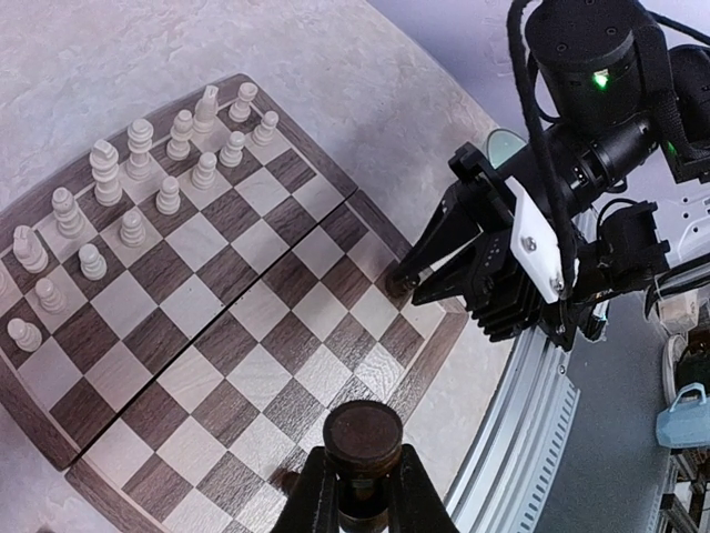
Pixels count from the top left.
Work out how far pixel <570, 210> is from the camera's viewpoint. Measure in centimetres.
Roughly 21.1 cm from the viewpoint.

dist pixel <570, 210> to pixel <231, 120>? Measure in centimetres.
Looks like 24.5 cm.

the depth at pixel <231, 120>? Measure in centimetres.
Looks like 27.4 cm.

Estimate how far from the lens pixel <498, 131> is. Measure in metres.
Estimated at 0.383 m.

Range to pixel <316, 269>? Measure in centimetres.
Close to 26.8 cm.

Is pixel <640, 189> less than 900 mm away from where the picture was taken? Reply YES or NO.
YES.

